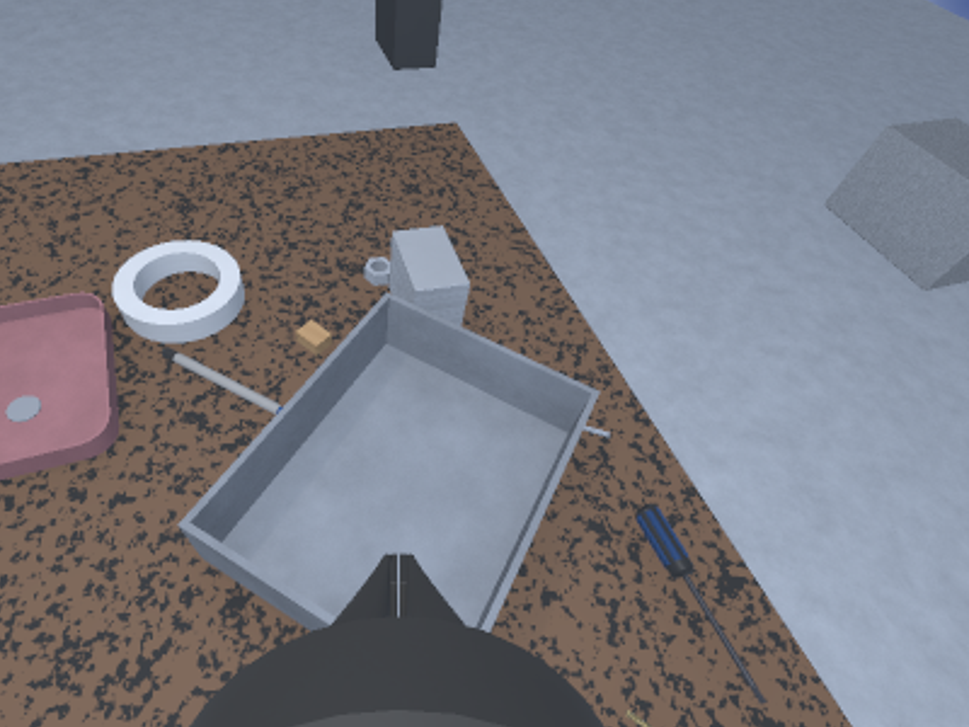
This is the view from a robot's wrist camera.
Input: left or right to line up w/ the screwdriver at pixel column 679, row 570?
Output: right
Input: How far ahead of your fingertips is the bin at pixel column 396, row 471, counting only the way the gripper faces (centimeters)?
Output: 24.4 centimeters
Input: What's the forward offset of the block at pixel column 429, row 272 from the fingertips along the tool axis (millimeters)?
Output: 299 millimeters
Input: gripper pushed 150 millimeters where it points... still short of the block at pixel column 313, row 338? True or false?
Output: true
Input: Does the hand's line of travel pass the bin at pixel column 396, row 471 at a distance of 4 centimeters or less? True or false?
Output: true
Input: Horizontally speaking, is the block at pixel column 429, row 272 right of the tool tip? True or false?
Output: true
